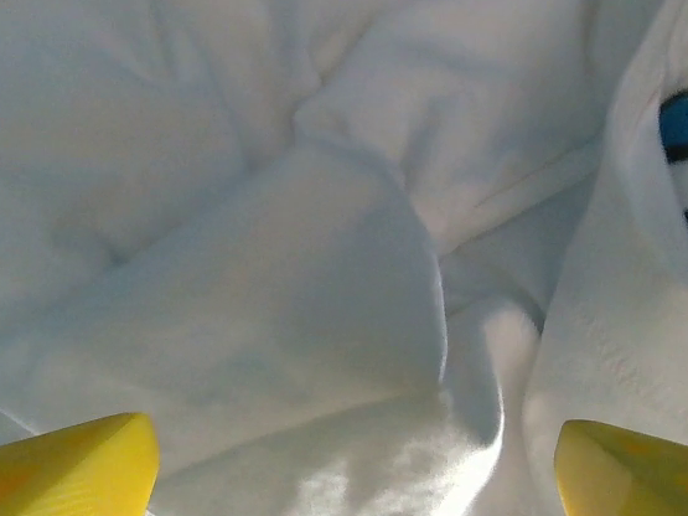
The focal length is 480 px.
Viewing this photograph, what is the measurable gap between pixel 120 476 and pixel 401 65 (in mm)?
147

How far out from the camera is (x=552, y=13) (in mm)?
176

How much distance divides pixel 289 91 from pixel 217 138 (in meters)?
0.03

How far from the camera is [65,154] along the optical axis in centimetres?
15.0

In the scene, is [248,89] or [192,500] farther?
[248,89]

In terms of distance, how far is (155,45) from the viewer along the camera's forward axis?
15.0 cm

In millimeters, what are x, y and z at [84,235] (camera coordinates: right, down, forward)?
(-83, -7, 155)

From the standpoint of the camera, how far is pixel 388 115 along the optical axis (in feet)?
0.55

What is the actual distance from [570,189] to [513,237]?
3.2cm

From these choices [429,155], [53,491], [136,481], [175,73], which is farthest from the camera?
[429,155]

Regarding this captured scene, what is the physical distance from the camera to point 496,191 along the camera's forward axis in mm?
181

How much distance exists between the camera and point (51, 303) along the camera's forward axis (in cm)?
15.4

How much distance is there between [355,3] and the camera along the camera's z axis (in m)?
0.16

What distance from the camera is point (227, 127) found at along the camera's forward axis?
15.8 cm

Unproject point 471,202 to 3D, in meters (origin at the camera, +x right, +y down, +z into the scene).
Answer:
(0.047, -0.020, 0.179)

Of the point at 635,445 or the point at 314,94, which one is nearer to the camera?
the point at 635,445

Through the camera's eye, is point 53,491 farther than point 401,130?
No

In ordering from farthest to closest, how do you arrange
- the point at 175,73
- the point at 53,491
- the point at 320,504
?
the point at 175,73 → the point at 320,504 → the point at 53,491

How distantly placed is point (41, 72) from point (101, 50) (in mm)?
18

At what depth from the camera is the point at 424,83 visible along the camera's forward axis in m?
0.17

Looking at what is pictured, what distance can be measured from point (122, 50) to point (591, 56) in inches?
6.54

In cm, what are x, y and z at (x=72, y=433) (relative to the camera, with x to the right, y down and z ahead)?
(-4.6, 3.0, 8.1)

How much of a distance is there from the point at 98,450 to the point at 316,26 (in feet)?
0.46
